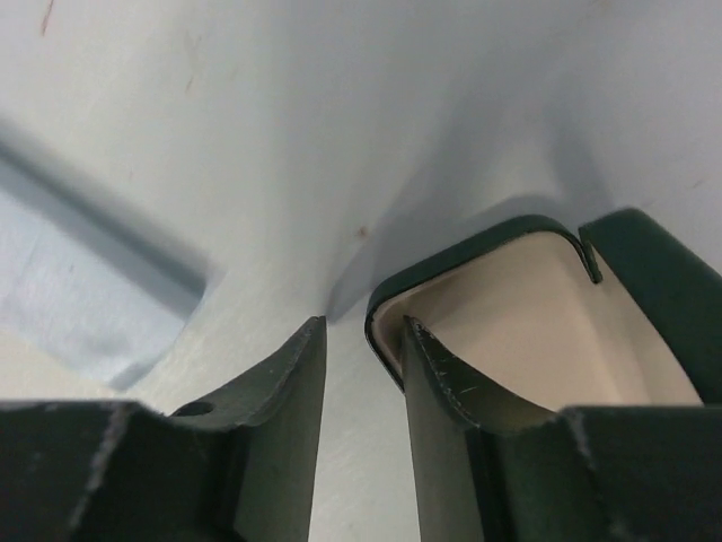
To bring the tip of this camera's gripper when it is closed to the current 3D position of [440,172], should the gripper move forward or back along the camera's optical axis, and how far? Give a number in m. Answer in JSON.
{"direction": "back", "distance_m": 0.020}

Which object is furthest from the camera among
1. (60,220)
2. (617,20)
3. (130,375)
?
(130,375)

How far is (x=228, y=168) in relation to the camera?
0.13m

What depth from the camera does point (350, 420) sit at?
174 mm

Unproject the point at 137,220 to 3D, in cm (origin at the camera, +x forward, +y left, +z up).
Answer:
(14.2, 7.4, 1.7)

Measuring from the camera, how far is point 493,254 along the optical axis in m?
0.13

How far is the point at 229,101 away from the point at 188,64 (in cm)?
1.4

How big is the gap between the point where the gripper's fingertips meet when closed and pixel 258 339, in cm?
4.0

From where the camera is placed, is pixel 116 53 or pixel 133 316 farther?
pixel 133 316

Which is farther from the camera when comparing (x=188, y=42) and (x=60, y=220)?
(x=60, y=220)

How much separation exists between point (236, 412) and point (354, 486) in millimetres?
141

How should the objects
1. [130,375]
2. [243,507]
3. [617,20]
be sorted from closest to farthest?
[243,507] → [617,20] → [130,375]

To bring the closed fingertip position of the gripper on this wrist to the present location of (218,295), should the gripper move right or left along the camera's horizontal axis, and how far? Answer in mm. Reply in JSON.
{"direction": "left", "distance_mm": 50}

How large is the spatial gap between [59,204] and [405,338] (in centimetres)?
11.7

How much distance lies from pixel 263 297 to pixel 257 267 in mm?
12

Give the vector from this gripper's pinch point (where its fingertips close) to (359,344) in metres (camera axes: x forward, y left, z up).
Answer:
(0.009, 0.001, -0.008)

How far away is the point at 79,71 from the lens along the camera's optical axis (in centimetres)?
12.3

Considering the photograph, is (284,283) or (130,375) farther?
(130,375)

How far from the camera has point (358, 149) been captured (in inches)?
5.03

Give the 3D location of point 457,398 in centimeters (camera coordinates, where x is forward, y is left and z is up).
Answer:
(7.9, -1.6, -2.2)

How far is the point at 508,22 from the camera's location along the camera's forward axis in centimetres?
11.1

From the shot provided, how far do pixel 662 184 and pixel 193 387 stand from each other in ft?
0.57

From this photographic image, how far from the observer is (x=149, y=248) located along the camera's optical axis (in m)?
0.15

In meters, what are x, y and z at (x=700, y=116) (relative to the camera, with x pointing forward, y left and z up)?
(0.118, -0.090, 0.042)

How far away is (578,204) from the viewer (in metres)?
0.13

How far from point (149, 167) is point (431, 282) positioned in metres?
0.09

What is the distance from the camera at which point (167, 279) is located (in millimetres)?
149
